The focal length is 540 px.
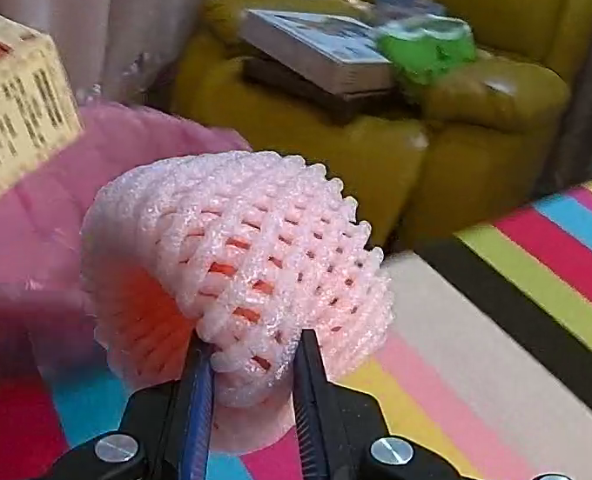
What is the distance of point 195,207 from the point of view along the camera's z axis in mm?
124

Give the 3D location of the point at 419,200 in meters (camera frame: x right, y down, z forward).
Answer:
(0.243, -0.076, 1.036)

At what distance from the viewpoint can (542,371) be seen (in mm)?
276

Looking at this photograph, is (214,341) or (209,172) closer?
(214,341)

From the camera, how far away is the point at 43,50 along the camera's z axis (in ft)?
0.57

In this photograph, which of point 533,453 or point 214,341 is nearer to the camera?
point 214,341

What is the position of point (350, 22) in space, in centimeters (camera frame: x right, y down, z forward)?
(15.1, -57.5, 133.6)

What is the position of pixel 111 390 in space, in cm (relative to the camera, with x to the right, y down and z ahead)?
(-8.3, 7.0, 23.0)

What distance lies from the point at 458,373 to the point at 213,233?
0.20m

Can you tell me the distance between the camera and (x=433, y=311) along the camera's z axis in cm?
31.0

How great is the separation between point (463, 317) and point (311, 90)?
876 mm

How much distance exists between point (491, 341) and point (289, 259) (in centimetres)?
21.4

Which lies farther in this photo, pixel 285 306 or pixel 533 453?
pixel 533 453

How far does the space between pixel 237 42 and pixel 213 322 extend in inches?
48.85

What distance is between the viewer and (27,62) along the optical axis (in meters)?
0.17

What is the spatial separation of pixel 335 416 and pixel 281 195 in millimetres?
62

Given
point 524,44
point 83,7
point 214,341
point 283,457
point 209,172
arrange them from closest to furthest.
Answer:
point 214,341 < point 209,172 < point 283,457 < point 83,7 < point 524,44

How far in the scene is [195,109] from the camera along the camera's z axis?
1.28m

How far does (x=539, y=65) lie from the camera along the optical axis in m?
1.33

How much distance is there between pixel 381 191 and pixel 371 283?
909mm

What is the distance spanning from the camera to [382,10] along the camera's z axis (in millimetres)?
1350

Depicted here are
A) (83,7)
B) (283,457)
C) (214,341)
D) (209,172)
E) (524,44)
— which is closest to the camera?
(214,341)

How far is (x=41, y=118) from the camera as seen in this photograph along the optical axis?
18.6 cm
